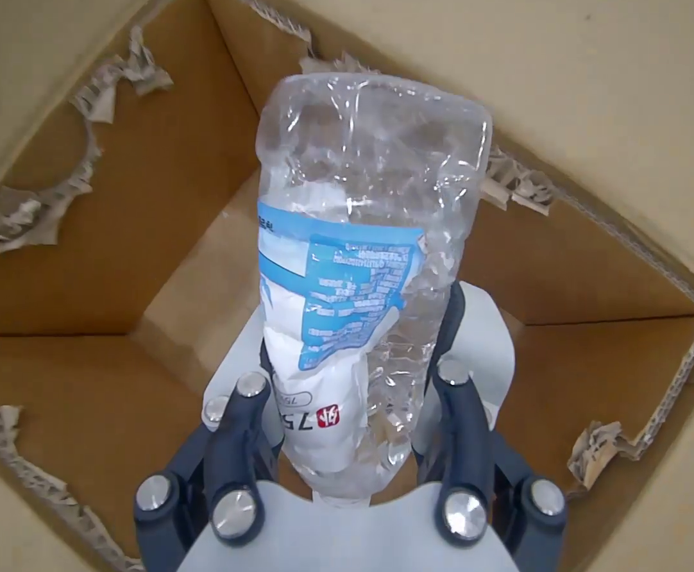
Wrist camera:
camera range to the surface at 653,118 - 0.11 meters
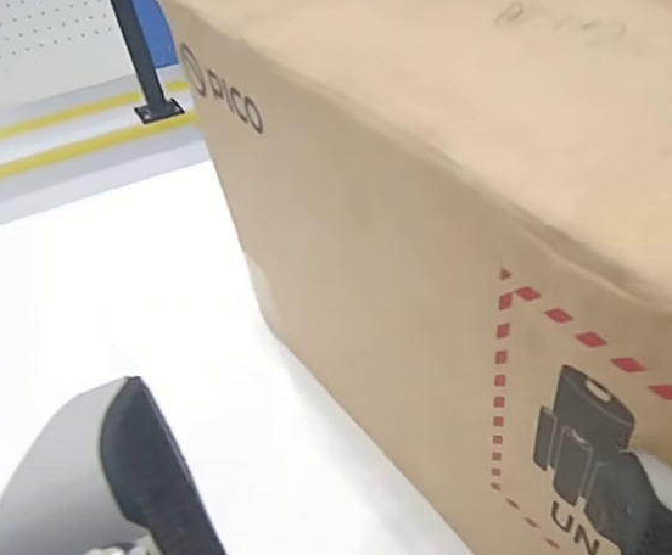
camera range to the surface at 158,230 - 0.44 meters
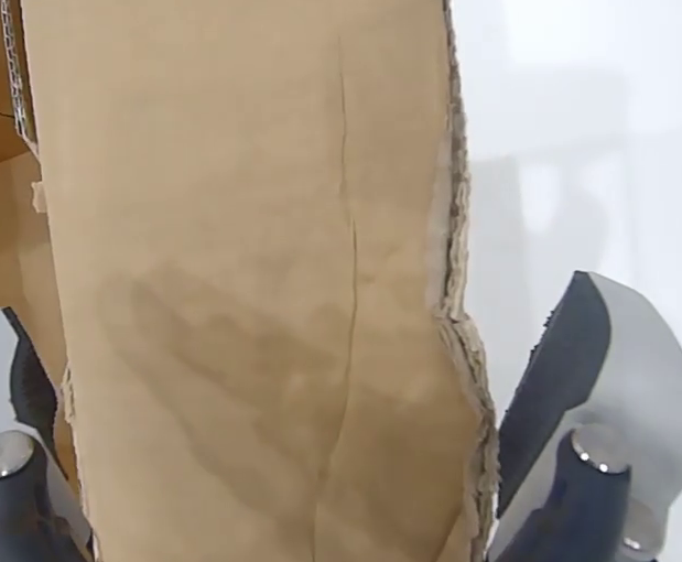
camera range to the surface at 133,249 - 0.14 meters
